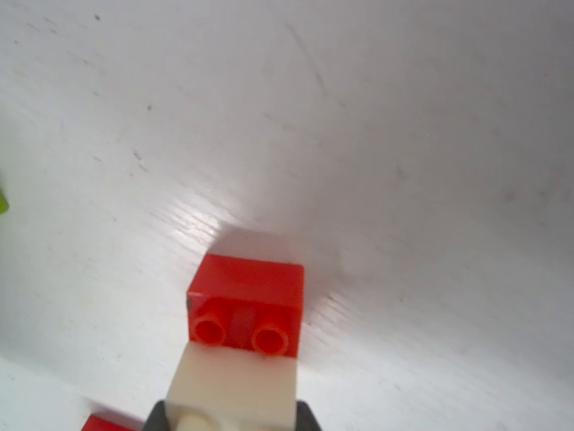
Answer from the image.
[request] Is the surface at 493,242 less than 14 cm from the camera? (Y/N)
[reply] Y
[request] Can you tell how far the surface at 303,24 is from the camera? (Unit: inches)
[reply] about 2.7 in
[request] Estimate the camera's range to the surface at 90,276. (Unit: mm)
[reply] about 95 mm
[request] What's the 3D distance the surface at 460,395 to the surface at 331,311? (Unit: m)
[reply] about 0.046 m
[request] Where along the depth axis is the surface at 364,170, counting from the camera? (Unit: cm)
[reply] about 8.1 cm
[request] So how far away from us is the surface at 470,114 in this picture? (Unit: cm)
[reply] about 7.6 cm
